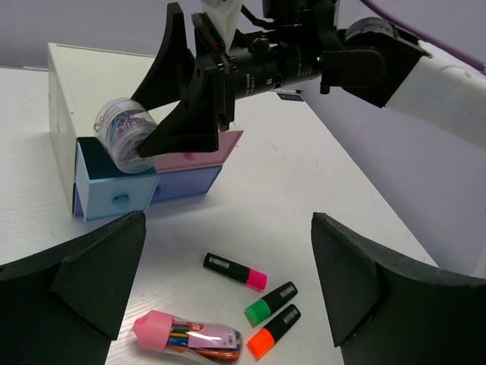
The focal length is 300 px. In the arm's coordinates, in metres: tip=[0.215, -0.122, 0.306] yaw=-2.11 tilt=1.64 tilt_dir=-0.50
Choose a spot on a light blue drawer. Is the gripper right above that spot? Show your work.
Light blue drawer: pixel (110, 193)
Going straight down, the gripper lands at: (122, 360)
Offset right in the picture ≈ -0.071 m
Offset up in the picture ≈ 0.124 m
Picture right, in the arm's axes = (cos(yaw), sin(yaw)) = (cos(-2.11), sin(-2.11)) = (-0.513, -0.858)
Picture up, in the arm's axes = (-sin(yaw), cos(yaw)) = (0.858, -0.513)
Move = offset right × picture right + offset up × picture up = -0.071 × (-0.513, -0.858) + 0.124 × (0.858, -0.513) = (0.143, -0.003) m
New position = tip + move = (0.215, -0.122) + (0.143, -0.003) = (0.358, -0.125) m
Distance to move = √(0.143² + (-0.003)²) = 0.143 m
Lined up (within 0.02 m)? 0.143 ≥ 0.02, so no
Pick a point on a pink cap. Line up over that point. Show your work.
Pink cap: pixel (153, 327)
Going straight down, the gripper lands at: (122, 360)
Offset right in the picture ≈ 0.020 m
Offset up in the picture ≈ 0.028 m
Picture right, in the arm's axes = (cos(yaw), sin(yaw)) = (cos(-2.11), sin(-2.11)) = (-0.513, -0.858)
Picture up, in the arm's axes = (-sin(yaw), cos(yaw)) = (0.858, -0.513)
Move = offset right × picture right + offset up × picture up = 0.020 × (-0.513, -0.858) + 0.028 × (0.858, -0.513) = (0.014, -0.032) m
New position = tip + move = (0.215, -0.122) + (0.014, -0.032) = (0.229, -0.154) m
Distance to move = √(0.014² + (-0.032)²) = 0.035 m
Lined up before the move (within 0.02 m)? 0.035 ≥ 0.02, so no
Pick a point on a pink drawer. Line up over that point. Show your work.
Pink drawer: pixel (172, 161)
Going straight down, the gripper lands at: (122, 360)
Offset right in the picture ≈ -0.011 m (as if seen from straight overhead; perspective puts the point's pixel right of the landing spot)
Offset up in the picture ≈ 0.227 m
Picture right, in the arm's axes = (cos(yaw), sin(yaw)) = (cos(-2.11), sin(-2.11)) = (-0.513, -0.858)
Picture up, in the arm's axes = (-sin(yaw), cos(yaw)) = (0.858, -0.513)
Move = offset right × picture right + offset up × picture up = -0.011 × (-0.513, -0.858) + 0.227 × (0.858, -0.513) = (0.200, -0.107) m
New position = tip + move = (0.215, -0.122) + (0.200, -0.107) = (0.415, -0.229) m
Distance to move = √(0.200² + (-0.107)²) = 0.227 m
Lined up before the move (within 0.02 m)? 0.227 ≥ 0.02, so no
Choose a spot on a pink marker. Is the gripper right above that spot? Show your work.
Pink marker: pixel (255, 279)
Going straight down, the gripper lands at: (122, 360)
Offset right in the picture ≈ 0.167 m
Offset up in the picture ≈ 0.129 m
Picture right, in the arm's axes = (cos(yaw), sin(yaw)) = (cos(-2.11), sin(-2.11)) = (-0.513, -0.858)
Picture up, in the arm's axes = (-sin(yaw), cos(yaw)) = (0.858, -0.513)
Move = offset right × picture right + offset up × picture up = 0.167 × (-0.513, -0.858) + 0.129 × (0.858, -0.513) = (0.025, -0.209) m
New position = tip + move = (0.215, -0.122) + (0.025, -0.209) = (0.240, -0.331) m
Distance to move = √(0.025² + (-0.209)²) = 0.210 m
Lined up (within 0.02 m)? 0.210 ≥ 0.02, so no
